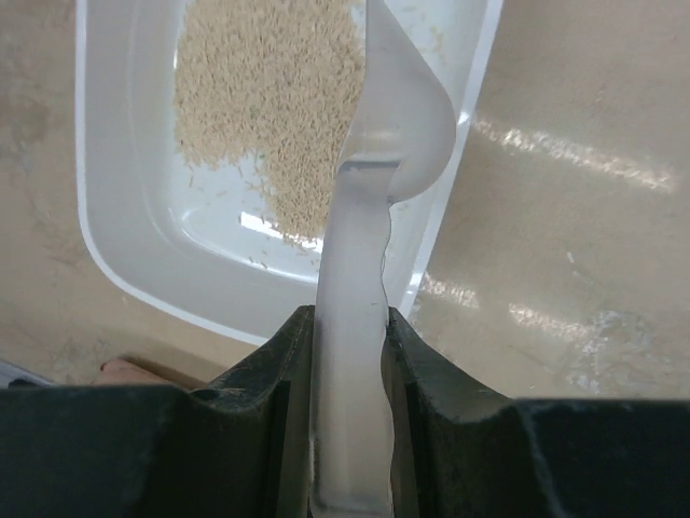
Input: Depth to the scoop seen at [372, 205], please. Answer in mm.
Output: 141 mm.
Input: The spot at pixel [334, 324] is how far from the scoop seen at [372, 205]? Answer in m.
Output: 0.042 m.
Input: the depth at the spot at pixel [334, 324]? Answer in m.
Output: 0.124 m.
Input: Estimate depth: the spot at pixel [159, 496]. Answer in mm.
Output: 36 mm.
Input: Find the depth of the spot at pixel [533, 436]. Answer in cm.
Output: 3.2 cm.
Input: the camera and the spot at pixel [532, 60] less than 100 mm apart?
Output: No.
